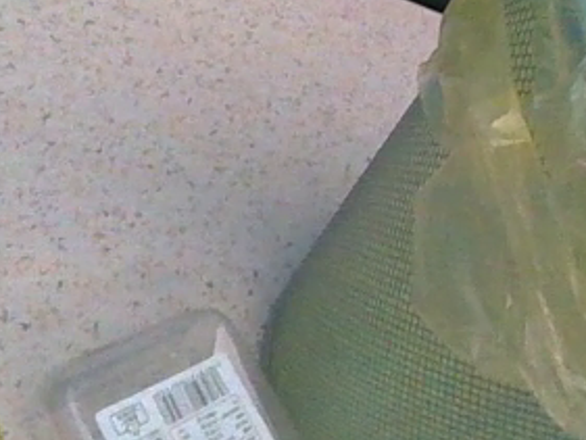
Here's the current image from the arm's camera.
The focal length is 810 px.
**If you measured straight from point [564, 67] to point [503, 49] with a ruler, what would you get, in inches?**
Roughly 1.3 in

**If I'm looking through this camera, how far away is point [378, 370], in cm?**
Roughly 29.8 cm

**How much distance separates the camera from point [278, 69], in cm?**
Roughly 52.7 cm

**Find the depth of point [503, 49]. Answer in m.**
Roughly 0.203 m

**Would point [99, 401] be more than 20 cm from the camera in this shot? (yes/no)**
Yes

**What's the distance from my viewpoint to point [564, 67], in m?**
Roughly 0.174 m

